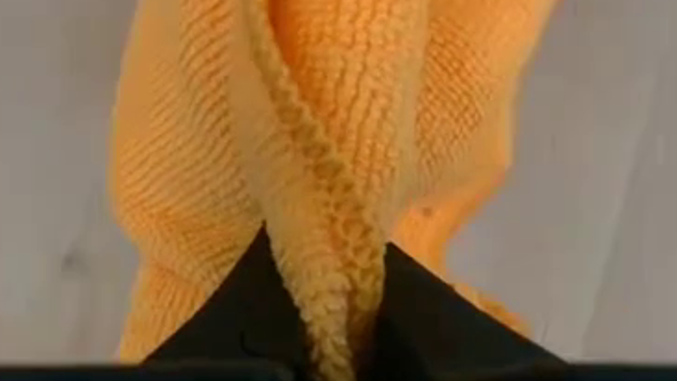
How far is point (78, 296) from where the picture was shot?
0.708 feet

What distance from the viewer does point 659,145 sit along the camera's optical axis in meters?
0.235

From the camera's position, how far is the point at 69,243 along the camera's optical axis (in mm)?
208

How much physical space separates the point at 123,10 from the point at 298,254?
14.0 centimetres

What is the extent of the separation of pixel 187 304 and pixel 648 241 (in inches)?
7.89

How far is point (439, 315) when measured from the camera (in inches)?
2.78

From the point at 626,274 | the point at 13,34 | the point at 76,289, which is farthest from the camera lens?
the point at 626,274

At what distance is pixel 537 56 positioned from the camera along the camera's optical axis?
8.44 inches

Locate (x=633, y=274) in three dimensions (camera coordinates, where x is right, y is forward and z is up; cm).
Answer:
(11.5, 25.3, -3.3)

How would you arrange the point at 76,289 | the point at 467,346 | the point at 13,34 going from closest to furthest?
the point at 467,346 < the point at 13,34 < the point at 76,289

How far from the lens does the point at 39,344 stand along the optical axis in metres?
0.220

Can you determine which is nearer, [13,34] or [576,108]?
[13,34]

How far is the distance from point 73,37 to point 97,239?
7.1cm

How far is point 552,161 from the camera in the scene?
23.0cm

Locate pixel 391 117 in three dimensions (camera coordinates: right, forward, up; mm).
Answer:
(7, 88, 11)

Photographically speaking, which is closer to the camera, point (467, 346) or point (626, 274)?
point (467, 346)

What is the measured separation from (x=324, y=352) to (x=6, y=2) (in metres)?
0.168

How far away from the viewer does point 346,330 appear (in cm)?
7.6

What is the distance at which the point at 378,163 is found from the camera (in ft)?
0.281

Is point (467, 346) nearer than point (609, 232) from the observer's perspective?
Yes

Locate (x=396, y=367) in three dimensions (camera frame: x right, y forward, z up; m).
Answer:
(0.006, 0.067, -0.019)

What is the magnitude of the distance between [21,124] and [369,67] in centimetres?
15.1

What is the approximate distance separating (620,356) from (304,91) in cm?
23.1
